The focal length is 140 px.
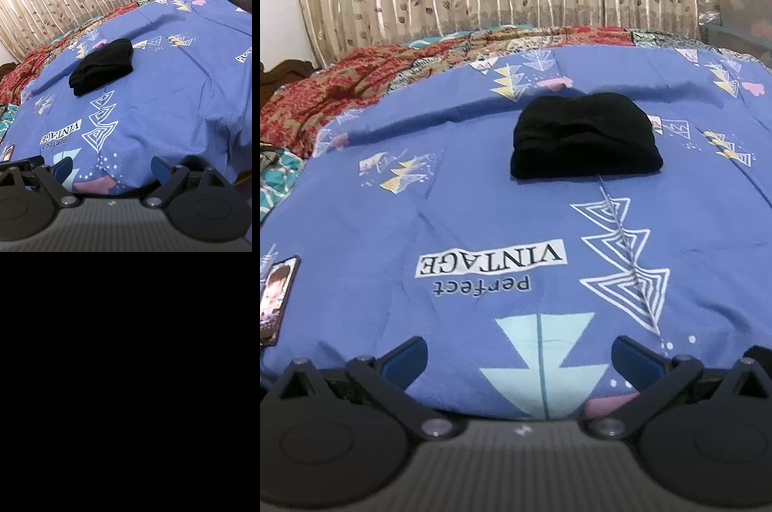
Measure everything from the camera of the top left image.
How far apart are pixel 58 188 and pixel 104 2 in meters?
1.536

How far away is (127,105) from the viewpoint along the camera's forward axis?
30.4cm

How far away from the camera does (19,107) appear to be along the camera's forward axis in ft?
2.590

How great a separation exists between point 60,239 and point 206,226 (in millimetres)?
52

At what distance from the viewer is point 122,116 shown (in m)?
0.288

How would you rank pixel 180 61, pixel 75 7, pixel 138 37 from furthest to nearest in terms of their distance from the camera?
pixel 75 7, pixel 138 37, pixel 180 61

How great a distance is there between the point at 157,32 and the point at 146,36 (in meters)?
0.052

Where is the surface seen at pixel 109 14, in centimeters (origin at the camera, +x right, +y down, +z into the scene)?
(-9.7, -81.8, 83.1)

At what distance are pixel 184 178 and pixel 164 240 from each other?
4.8cm

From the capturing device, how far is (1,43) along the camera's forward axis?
0.997m

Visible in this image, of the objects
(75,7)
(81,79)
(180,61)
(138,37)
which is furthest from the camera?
(75,7)

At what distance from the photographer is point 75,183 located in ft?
0.795

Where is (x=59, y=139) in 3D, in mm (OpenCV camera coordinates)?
(-174, 36, 352)

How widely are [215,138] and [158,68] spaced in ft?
0.768

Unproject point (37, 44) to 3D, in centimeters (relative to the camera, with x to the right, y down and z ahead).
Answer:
(-95.5, -91.5, 118.8)

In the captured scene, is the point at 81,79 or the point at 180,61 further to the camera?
the point at 81,79

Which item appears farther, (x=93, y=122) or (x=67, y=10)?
(x=67, y=10)

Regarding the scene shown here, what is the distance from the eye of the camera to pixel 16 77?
0.847 m

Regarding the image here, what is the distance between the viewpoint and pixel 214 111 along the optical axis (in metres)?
0.184

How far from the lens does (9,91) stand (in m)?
0.807

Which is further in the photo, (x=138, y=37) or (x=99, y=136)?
(x=138, y=37)

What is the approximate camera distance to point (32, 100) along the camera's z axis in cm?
76.6

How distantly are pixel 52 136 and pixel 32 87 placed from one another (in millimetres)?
656
